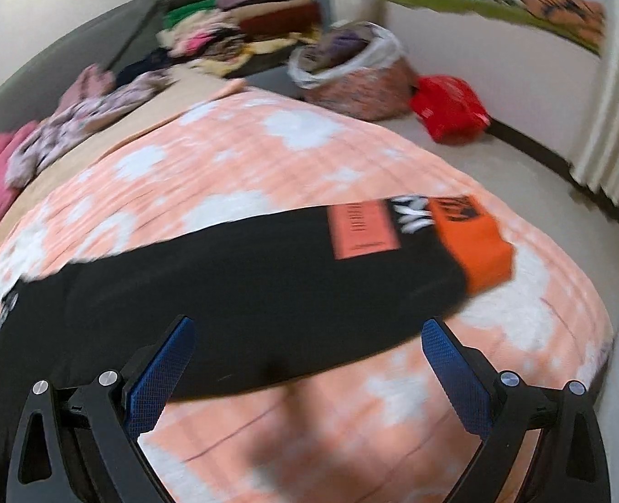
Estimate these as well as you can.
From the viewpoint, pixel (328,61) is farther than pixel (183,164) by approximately 76.7 cm.
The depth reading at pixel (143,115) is 54.5 cm.
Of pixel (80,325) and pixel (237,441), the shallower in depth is pixel (237,441).
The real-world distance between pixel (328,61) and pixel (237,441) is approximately 136.7 cm.
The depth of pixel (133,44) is 115.0 cm.
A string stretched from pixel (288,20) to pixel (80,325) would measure 168.1 cm.
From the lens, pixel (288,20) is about 116.6 cm away.
